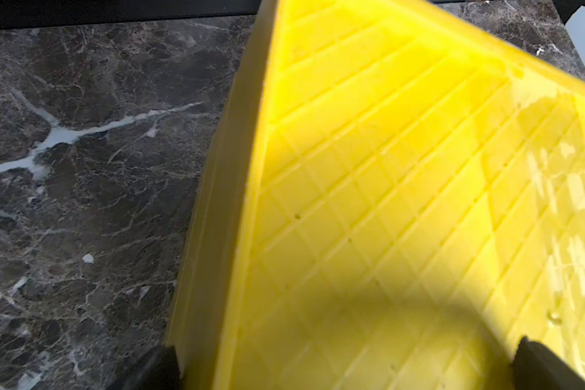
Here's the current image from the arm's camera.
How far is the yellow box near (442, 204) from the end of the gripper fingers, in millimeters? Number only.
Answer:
51
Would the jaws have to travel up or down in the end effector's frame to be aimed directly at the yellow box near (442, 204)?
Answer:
up
